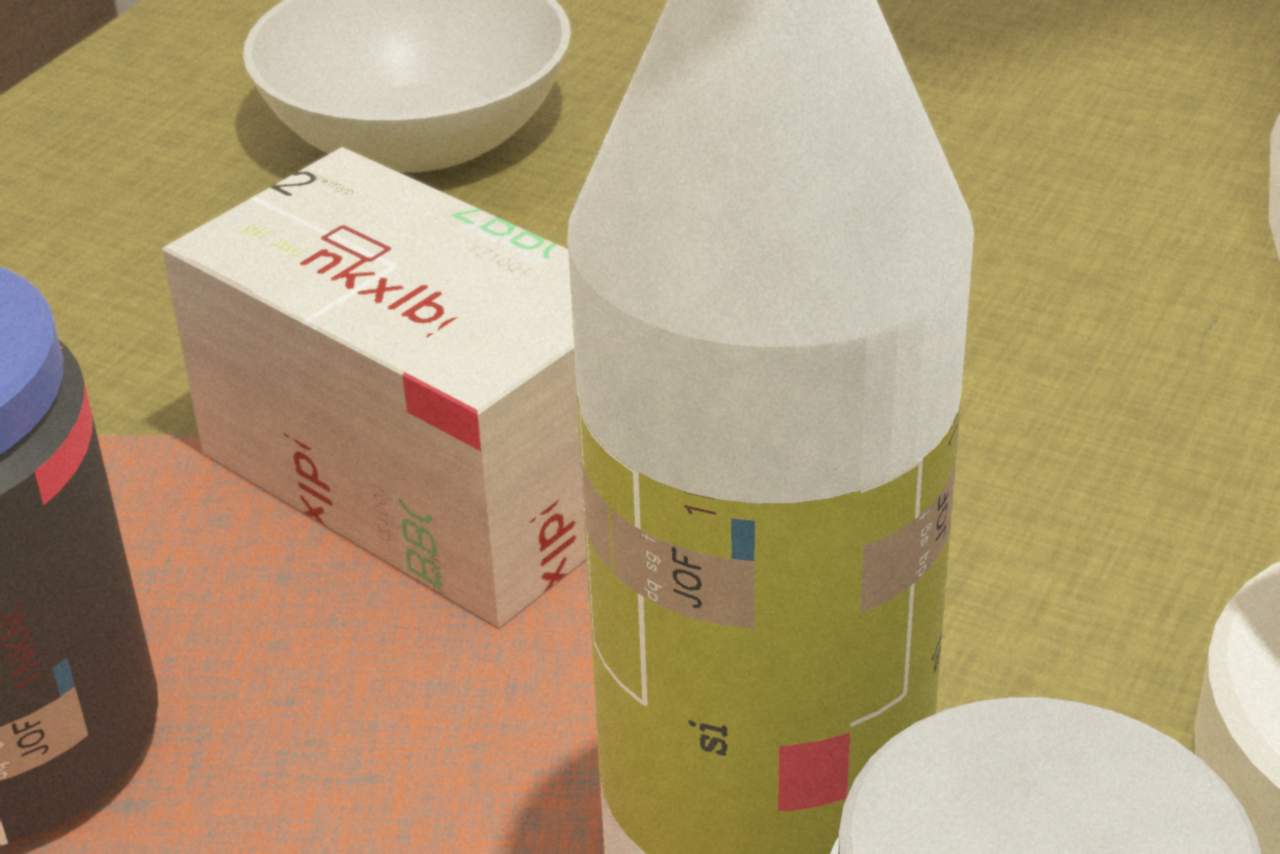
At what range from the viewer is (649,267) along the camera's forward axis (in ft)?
1.22

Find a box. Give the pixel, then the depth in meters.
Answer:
(392, 374), 0.553 meters

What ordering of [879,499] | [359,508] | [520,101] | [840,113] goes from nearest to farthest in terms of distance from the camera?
[840,113], [879,499], [359,508], [520,101]

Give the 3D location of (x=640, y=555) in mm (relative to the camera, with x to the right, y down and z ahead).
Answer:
(0, 25, 411)

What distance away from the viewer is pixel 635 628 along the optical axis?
42.5 cm

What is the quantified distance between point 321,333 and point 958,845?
26.7 cm

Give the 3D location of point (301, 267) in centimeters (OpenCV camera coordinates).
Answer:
(-9.4, -4.4, 59.0)

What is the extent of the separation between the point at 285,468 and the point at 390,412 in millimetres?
67

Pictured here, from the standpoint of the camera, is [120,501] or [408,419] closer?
[408,419]

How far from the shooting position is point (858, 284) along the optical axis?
367mm

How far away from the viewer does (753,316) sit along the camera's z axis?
366 millimetres

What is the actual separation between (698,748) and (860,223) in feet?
0.41

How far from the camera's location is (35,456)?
1.552 feet

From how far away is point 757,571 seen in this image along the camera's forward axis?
0.40 m

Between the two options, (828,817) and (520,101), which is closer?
(828,817)

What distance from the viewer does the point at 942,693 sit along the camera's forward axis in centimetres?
56.0

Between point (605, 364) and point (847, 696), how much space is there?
88mm

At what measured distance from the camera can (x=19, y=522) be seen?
1.552 feet
